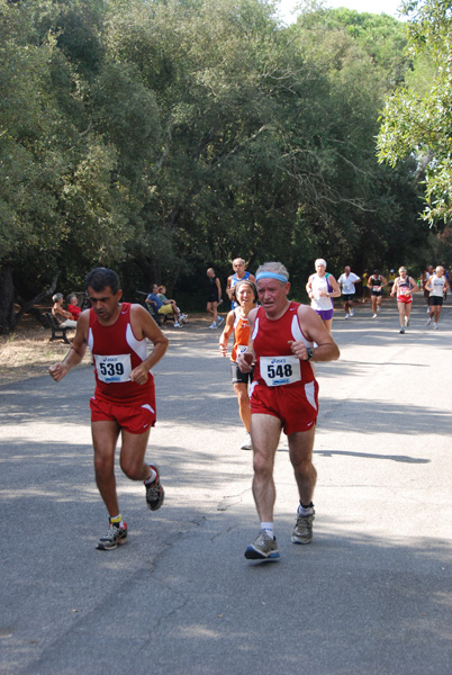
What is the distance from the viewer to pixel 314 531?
17.5 feet

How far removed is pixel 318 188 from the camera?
105 ft

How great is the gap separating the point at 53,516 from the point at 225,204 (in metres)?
26.8

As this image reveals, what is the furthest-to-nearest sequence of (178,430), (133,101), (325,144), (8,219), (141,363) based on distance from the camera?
(325,144), (133,101), (8,219), (178,430), (141,363)

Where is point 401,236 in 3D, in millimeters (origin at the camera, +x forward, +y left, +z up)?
(42625, -9498, 5432)

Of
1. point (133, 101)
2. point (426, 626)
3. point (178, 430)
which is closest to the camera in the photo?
point (426, 626)

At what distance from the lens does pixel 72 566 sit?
4.61m

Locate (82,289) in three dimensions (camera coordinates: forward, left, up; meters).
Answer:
(32.56, 5.91, 1.97)

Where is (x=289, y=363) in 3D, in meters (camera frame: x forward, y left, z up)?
(4.95, -0.40, -0.17)

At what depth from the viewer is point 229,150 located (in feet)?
100

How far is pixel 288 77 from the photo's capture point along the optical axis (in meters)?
30.4

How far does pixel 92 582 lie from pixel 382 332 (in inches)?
744

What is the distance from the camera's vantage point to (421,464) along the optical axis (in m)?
7.15

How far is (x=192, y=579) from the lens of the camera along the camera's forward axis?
4383mm

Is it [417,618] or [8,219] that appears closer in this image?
[417,618]

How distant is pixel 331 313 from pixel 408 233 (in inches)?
1169

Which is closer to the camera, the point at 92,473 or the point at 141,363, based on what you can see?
the point at 141,363

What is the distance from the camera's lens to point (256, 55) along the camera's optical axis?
96.7 ft

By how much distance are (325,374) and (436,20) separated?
8.21 meters

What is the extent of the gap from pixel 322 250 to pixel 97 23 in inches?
798

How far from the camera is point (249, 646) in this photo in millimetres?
3545

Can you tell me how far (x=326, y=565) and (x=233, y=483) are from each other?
1.95 metres

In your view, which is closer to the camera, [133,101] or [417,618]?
[417,618]
